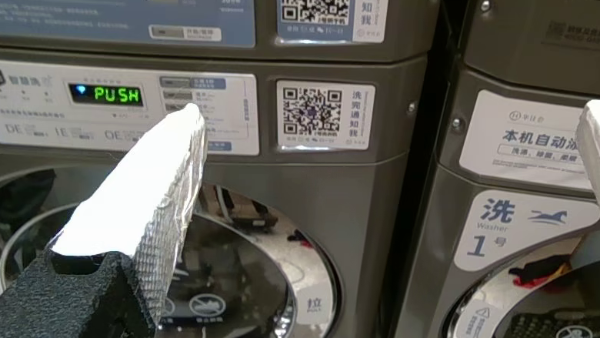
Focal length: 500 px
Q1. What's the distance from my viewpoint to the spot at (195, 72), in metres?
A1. Around 0.491 m

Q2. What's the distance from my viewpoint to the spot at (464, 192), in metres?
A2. Around 0.564 m

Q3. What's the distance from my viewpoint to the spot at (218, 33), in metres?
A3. Around 0.457 m

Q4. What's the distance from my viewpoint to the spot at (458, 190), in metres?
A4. Around 0.569 m

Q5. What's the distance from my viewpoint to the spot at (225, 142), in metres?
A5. Around 0.549 m

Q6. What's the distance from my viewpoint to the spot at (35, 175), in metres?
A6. Around 0.613 m

